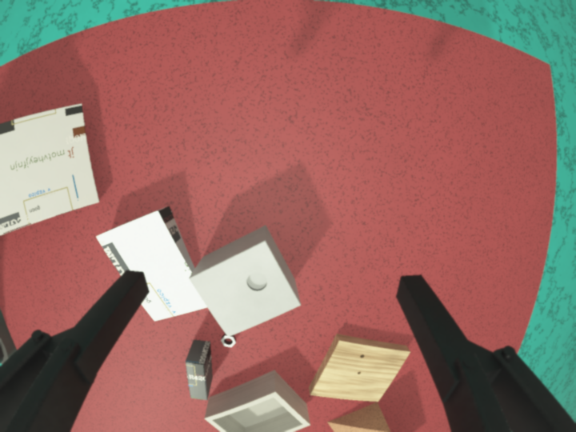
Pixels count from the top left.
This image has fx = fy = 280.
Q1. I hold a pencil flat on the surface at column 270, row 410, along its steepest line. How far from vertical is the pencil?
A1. 90 degrees.

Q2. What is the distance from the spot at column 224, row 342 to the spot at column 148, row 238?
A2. 124 mm.

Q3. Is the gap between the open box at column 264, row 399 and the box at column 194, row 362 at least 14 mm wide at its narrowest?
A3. Yes.

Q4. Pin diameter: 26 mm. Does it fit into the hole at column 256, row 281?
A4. No.

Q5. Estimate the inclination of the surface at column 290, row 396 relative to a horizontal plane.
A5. 90 degrees.

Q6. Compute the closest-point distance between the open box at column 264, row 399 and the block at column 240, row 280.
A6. 87 mm.

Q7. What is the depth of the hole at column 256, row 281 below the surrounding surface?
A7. 3 mm.

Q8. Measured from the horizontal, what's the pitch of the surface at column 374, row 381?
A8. 0 degrees.

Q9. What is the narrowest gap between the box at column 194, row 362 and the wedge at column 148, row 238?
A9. 30 mm.

